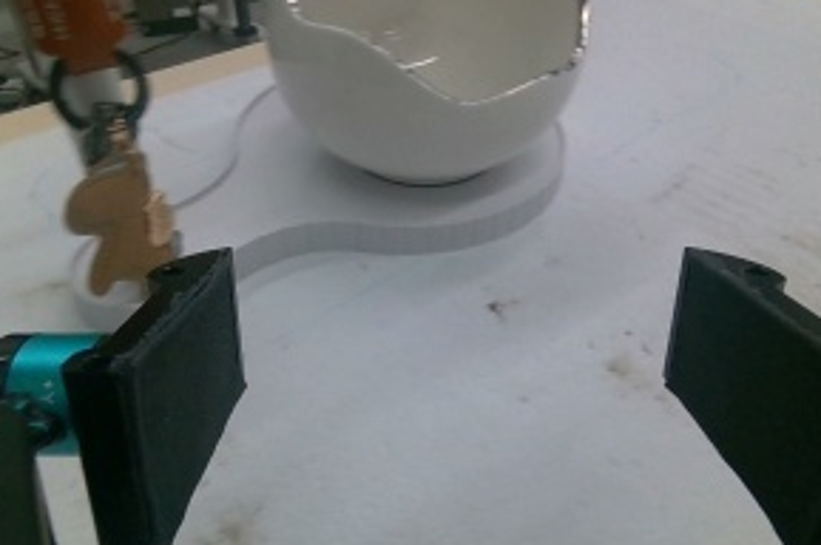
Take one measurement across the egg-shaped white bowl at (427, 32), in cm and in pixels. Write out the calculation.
Real span ≈ 12.3 cm
Edges: (271, 62), (580, 62)
Span in the image = 580 - 271 = 309 px
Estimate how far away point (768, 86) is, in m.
0.40
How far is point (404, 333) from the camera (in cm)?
23.4
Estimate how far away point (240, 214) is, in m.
0.26
